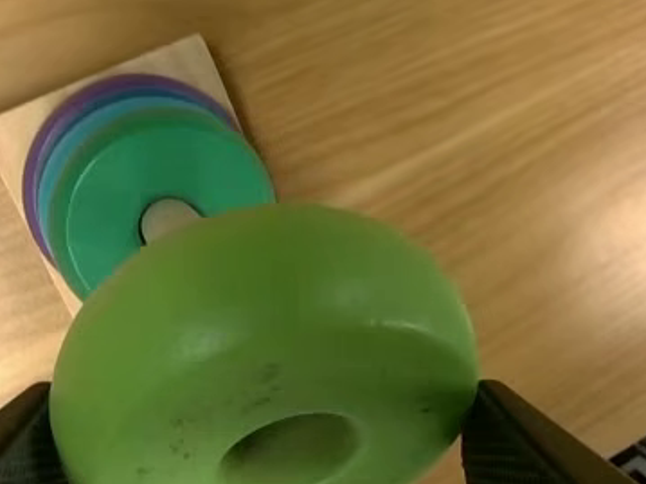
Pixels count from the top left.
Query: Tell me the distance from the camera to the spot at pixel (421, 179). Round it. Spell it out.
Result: twelve inches
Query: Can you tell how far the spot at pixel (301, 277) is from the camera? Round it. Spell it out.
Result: three inches
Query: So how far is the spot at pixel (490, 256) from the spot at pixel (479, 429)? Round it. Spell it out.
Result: ten inches
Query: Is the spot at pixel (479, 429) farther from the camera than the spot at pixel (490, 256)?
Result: no
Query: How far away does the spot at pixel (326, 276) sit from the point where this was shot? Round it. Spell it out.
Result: three inches
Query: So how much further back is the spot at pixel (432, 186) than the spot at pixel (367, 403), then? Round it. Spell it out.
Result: nine inches
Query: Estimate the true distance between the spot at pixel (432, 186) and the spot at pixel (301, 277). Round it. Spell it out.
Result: ten inches
